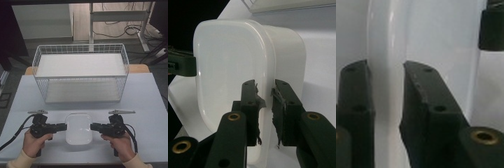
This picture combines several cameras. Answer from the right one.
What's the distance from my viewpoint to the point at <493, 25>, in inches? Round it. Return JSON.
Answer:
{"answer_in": 8}
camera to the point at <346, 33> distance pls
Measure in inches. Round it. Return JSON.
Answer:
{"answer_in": 5}
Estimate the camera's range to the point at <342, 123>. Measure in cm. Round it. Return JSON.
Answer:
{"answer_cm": 8}
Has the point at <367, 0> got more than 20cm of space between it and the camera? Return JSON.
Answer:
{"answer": false}
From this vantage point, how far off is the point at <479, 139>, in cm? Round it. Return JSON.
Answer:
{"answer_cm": 8}
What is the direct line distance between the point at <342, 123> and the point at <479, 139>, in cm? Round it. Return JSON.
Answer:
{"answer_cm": 3}
